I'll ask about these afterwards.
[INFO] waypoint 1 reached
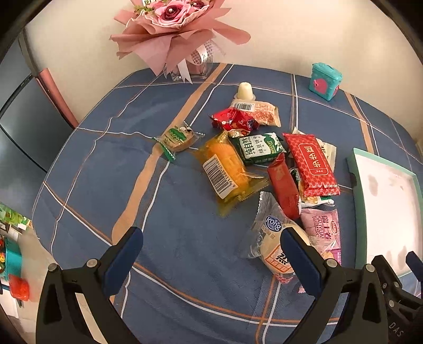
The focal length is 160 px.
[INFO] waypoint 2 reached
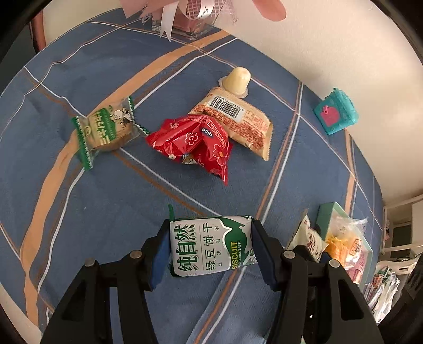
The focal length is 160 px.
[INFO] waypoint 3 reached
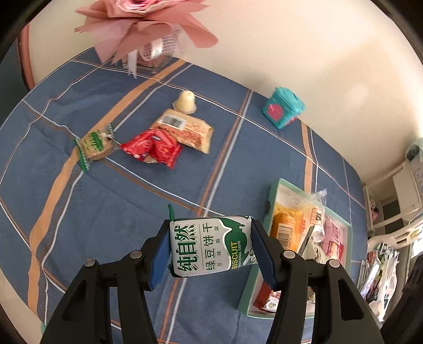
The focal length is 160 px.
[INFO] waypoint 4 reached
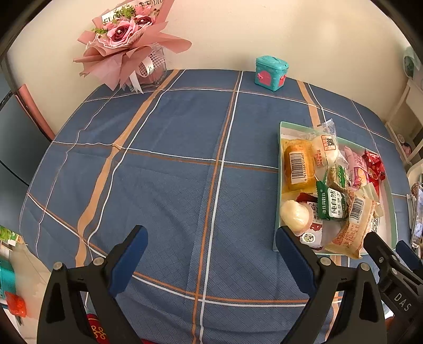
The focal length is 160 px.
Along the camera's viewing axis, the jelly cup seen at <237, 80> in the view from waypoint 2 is 7.5 inches out.
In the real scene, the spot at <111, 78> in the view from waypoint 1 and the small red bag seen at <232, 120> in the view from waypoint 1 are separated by 31.1 inches, point to point.
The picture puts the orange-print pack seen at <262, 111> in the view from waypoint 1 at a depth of 10.1 inches.
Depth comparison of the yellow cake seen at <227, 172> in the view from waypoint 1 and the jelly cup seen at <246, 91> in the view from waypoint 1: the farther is the jelly cup.
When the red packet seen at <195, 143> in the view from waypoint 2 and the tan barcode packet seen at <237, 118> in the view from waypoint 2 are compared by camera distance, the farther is the tan barcode packet.
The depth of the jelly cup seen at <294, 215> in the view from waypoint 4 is 7.0 inches.
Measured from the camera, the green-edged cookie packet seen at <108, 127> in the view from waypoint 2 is 5.1 inches away.
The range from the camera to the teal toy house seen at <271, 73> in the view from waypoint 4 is 13.3 inches.
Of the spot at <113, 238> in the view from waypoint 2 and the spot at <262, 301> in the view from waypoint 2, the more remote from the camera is the spot at <262, 301> in the view from waypoint 2.
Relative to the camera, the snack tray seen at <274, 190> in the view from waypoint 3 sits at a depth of 10.5 inches.
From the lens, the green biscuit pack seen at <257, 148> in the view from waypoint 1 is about 9.0 inches away.
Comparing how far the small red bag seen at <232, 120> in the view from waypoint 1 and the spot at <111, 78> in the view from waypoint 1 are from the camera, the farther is the spot at <111, 78> in the view from waypoint 1.
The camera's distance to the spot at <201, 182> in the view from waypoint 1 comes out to 9.4 inches.
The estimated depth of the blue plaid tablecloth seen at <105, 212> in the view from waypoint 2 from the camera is 5.1 inches.
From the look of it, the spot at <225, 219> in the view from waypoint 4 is 8.9 inches from the camera.
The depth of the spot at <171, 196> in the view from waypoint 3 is 9.0 inches.
